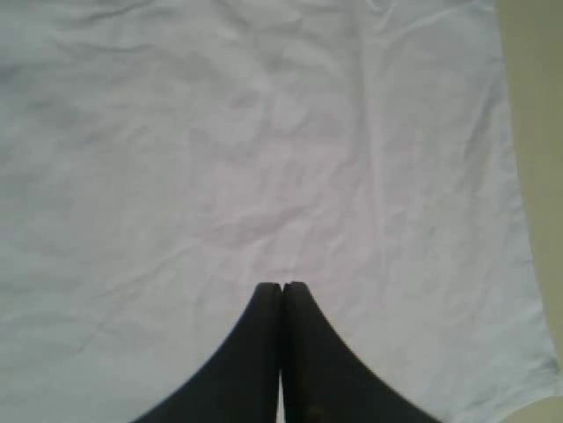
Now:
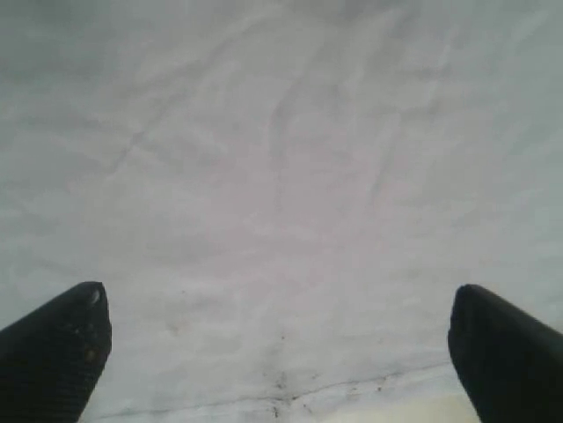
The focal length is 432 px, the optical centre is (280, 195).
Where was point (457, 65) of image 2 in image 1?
[314, 262]
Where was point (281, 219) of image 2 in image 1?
hidden
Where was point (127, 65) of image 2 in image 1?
[111, 274]
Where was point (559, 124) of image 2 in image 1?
[377, 292]
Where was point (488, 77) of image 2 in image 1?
[332, 268]
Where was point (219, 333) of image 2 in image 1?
out of view
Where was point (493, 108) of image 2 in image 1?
[338, 285]
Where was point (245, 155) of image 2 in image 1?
[187, 327]
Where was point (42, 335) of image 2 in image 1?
on the gripper
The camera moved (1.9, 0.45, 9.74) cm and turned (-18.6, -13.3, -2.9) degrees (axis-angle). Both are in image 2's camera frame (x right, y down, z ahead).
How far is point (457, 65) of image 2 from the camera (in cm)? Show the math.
Match in image 1: (314, 262)
Lens distortion: small
Without the rotation = (314, 262) rotated by (18.6, 13.3, 2.9) degrees = (420, 124)
Parallax in y = 124 - 65 = 59 px
Pixels from centre = 124 - 195 = -71 px
Depth = (focal length * move down - pixels from centre * move ahead) / parallax = (432 * 0.45 - (-71) * 9.74) / 59 = (194.4 - (-691.54)) / 59 = 885.94 / 59 = 15.0 cm
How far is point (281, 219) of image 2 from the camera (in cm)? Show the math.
Match in image 1: hidden, so can't triangulate
Depth ≈ 17.5 cm
